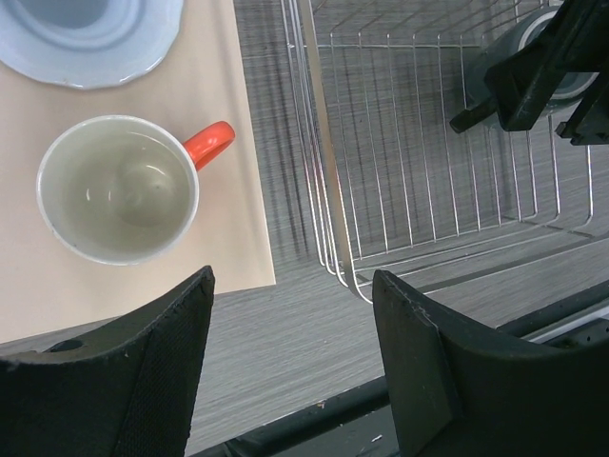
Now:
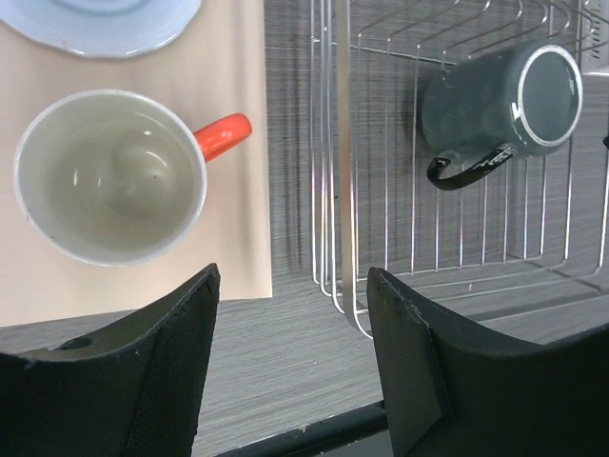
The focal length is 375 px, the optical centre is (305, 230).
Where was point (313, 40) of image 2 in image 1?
[289, 45]
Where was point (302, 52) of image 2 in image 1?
[279, 58]
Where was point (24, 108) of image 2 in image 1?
[38, 140]
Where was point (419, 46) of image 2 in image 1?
[388, 35]
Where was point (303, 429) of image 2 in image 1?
[321, 405]
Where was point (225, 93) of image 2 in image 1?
[211, 104]
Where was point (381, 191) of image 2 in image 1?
[368, 176]
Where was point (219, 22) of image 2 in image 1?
[198, 41]
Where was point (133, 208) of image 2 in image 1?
[142, 217]
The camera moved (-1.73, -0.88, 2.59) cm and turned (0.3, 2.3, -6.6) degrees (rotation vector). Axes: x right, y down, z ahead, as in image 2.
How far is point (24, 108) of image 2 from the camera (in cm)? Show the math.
Same point in image 1: (38, 140)
Lens distortion: small
Without the rotation = (38, 140) rotated by (-0.3, -2.3, 6.6) degrees = (28, 108)
Parallax in x = 28 - 24 = 4 px, too small to triangulate
Estimated depth ~ 23.8 cm
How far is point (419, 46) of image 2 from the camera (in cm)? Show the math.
Same point in image 1: (388, 35)
Lens distortion: small
Without the rotation = (388, 35) rotated by (-0.3, -2.3, 6.6) degrees = (394, 49)
Parallax in x = 394 - 419 = -25 px
Pixels from centre = 394 - 305 = 89 px
Depth = (focal length * move right - pixels from centre * move ahead) / parallax = (375 * (-1.73) - 89 * 2.59) / (-25) = (-648.75 - 230.51) / (-25) = -879.26 / (-25) = 35.2 cm
